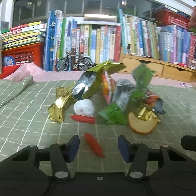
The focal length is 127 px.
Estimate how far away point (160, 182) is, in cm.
4.8
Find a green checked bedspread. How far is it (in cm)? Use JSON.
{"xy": [15, 109], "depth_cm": 24.0}
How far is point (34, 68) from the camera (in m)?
0.49
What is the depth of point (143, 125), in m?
0.21
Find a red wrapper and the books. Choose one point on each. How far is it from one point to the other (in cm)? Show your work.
Red wrapper: at (83, 118), depth: about 21.9 cm
Books: at (100, 42), depth: about 55.5 cm
Difference in the image plane: about 33.2 cm
Depth difference = 55.5 - 21.9 = 33.6 cm
Total distance = sqrt(difference in the image plane^2 + depth difference^2) = sqrt(33.2^2 + 33.6^2) = 47.2 cm
